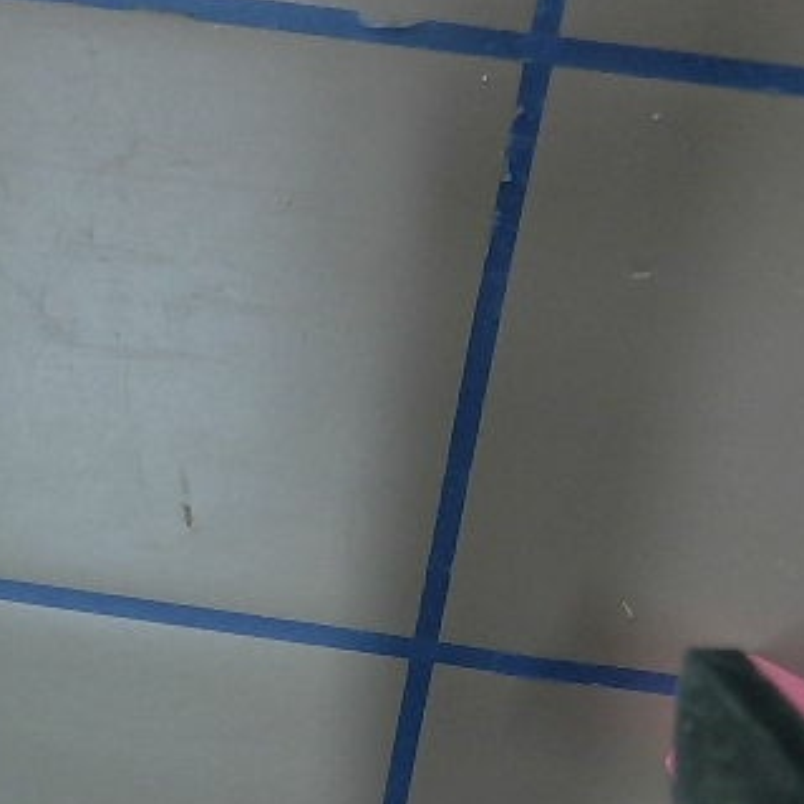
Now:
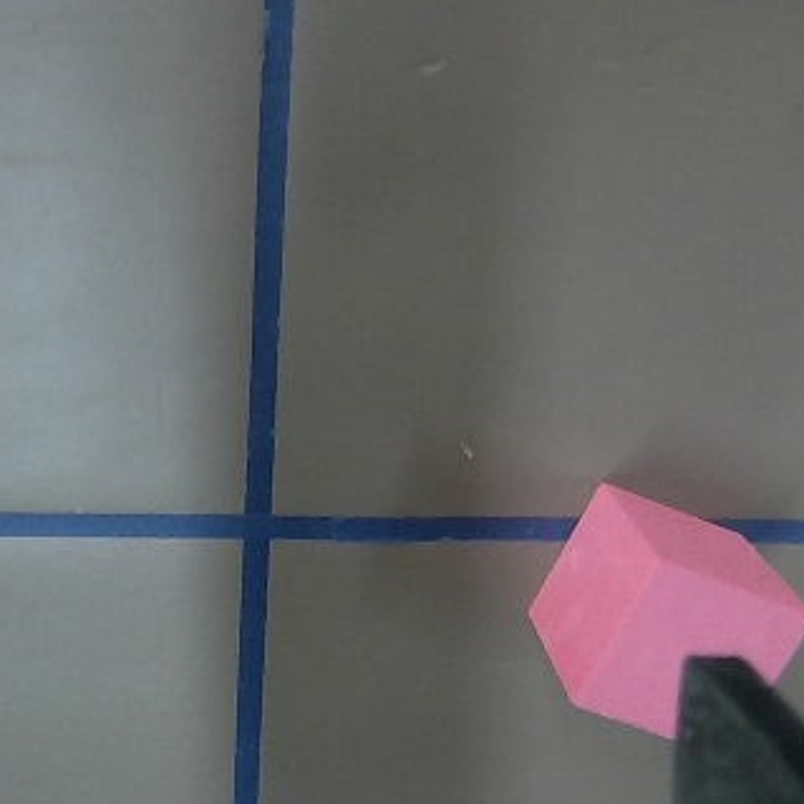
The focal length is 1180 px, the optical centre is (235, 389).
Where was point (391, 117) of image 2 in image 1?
[598, 309]
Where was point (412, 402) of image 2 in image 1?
[581, 559]
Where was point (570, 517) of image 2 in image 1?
hidden
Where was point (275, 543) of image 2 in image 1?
[438, 666]
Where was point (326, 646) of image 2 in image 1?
[470, 765]
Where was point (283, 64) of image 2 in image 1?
[506, 253]
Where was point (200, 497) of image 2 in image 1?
[375, 617]
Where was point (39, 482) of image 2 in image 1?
[232, 586]
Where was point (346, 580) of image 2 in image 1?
[497, 709]
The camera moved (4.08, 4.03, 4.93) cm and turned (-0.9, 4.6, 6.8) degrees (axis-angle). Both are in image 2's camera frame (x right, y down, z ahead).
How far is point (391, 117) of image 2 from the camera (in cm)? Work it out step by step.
In image 1: (598, 309)
Lens distortion: small
Corrected for the turn = (598, 309) rotated by (0.9, -4.6, -6.8) degrees = (484, 256)
Shift in y = 256 − 117 = 139 px
Pixels from centre = 256 − 389 = -133 px
Depth = (focal length × move down − pixels from centre × move ahead) ÷ shift = (1180 × 4.03 − (-133) × 4.93) ÷ 139 = (4755.4 − (-655.69)) ÷ 139 = 5411.09 ÷ 139 = 38.9 cm
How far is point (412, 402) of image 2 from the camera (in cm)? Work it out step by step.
In image 1: (581, 559)
Lens distortion: small
Corrected for the turn = (581, 559) rotated by (0.9, -4.6, -6.8) degrees = (496, 501)
Shift in y = 501 − 402 = 99 px
Pixels from centre = 501 − 389 = 112 px
Depth = (focal length × move down − pixels from centre × move ahead) ÷ shift = (1180 × 4.03 − 112 × 4.93) ÷ 99 = (4755.4 − 552.16) ÷ 99 = 4203.24 ÷ 99 = 42.5 cm
